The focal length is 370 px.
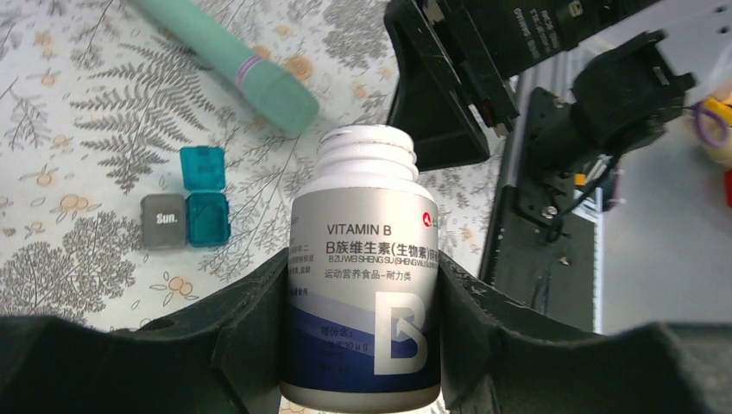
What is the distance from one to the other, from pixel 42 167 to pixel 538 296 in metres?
0.429

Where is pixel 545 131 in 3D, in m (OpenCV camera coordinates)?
(0.200, -0.090, 0.417)

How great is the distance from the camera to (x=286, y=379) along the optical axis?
0.346ft

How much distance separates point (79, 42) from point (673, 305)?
2.142 feet

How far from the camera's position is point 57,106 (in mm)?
286

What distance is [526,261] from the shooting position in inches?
14.66

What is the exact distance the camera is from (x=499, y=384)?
7.0 centimetres

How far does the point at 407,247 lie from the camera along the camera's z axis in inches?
4.19

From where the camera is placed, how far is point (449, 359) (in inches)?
4.30

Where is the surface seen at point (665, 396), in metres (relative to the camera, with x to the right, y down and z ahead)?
(0.029, 0.018, 0.035)

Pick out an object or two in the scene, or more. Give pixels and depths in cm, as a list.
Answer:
- mint-green strip (251, 65): 31.4 cm
- teal cube box (205, 208): 27.2 cm

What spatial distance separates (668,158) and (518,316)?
61.0cm

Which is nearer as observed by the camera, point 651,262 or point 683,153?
point 651,262

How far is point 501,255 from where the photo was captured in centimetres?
36.7

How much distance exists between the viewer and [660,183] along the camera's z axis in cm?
50.1

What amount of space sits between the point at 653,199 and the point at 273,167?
0.485 metres

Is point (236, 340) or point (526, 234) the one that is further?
point (526, 234)

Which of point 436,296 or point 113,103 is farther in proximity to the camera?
point 113,103
